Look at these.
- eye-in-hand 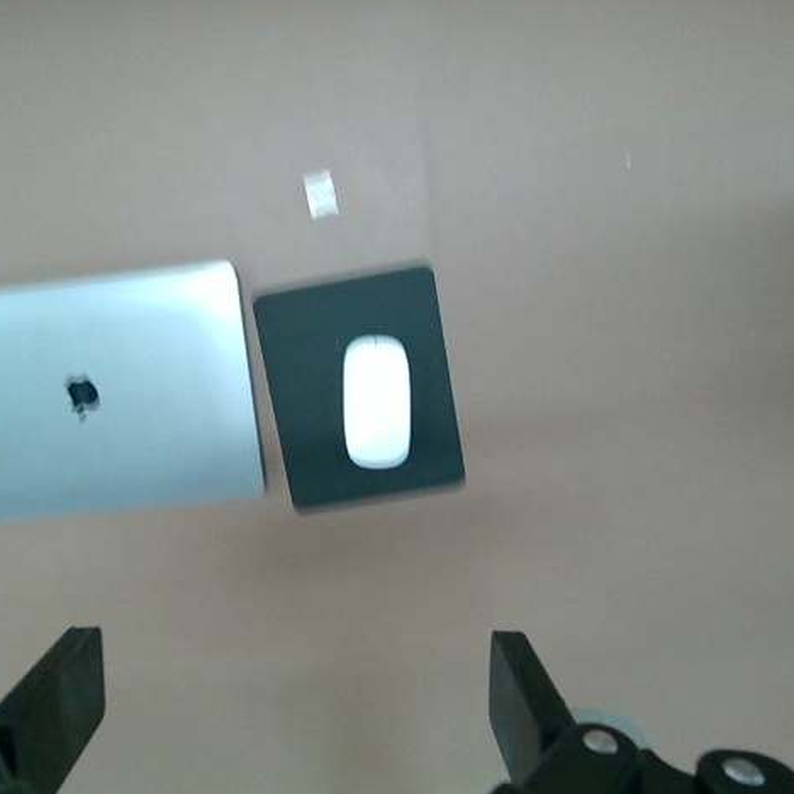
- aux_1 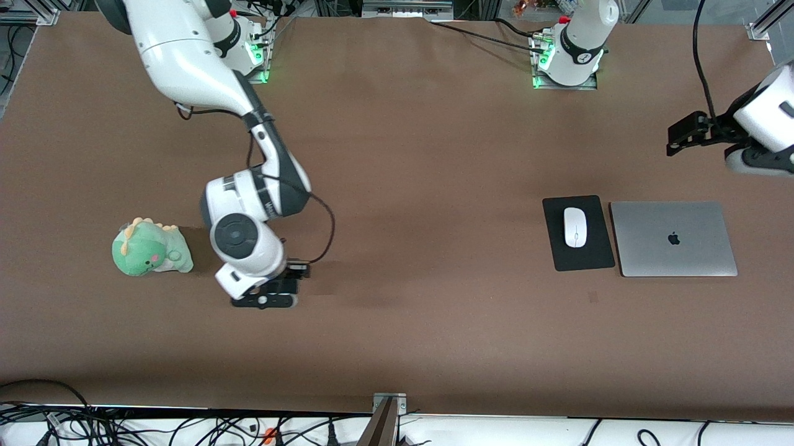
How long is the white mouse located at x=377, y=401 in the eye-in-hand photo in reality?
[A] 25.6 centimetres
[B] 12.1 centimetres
[B]
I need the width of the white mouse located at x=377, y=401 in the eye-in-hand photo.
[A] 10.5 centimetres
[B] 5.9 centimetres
[B]
